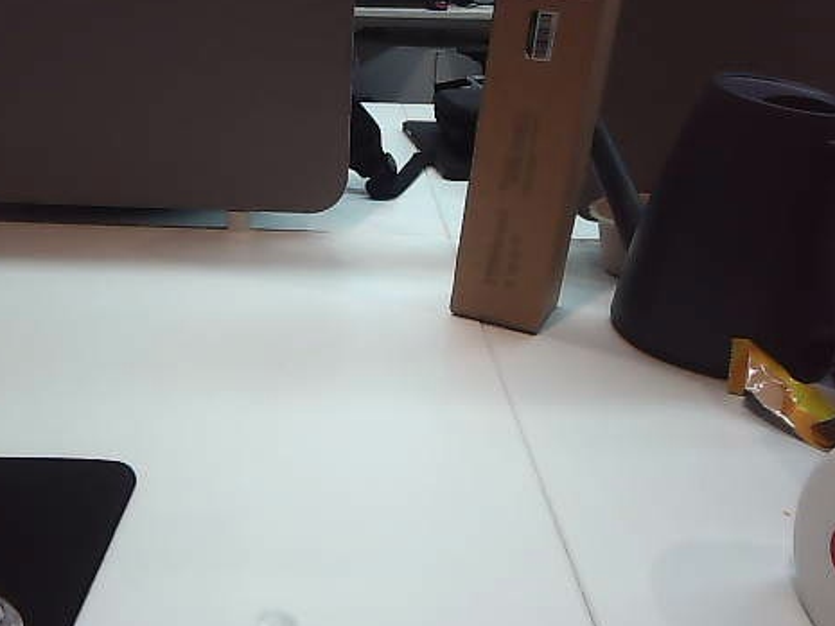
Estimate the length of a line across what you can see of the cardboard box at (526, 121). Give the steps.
Physical span ≈ 7.2 cm
Opposite edges: (482, 113), (592, 135)
Span in the image = √((592 − 482)² + (135 − 113)²) = 112 px
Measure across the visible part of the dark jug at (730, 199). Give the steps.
Physical span ≈ 18.1 cm
Opposite edges: (676, 362), (771, 78)
Span in the image = √((771 − 676)² + (362 − 78)²) = 299 px
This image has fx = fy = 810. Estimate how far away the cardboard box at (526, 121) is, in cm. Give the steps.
Distance from the camera = focal length × physical span ÷ span in the image = 810 × 7.2 ÷ 112 = 52.1 cm
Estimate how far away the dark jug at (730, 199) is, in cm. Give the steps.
Distance from the camera = focal length × physical span ÷ span in the image = 810 × 18.1 ÷ 299 = 49.0 cm
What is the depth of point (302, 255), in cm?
70.9
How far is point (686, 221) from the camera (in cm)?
51.3
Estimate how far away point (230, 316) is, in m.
0.59
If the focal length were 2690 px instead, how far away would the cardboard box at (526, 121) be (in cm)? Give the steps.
Distance from the camera = focal length × physical span ÷ span in the image = 2690 × 7.2 ÷ 112 = 172.9 cm
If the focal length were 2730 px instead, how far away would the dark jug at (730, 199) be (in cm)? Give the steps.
Distance from the camera = focal length × physical span ÷ span in the image = 2730 × 18.1 ÷ 299 = 165.3 cm
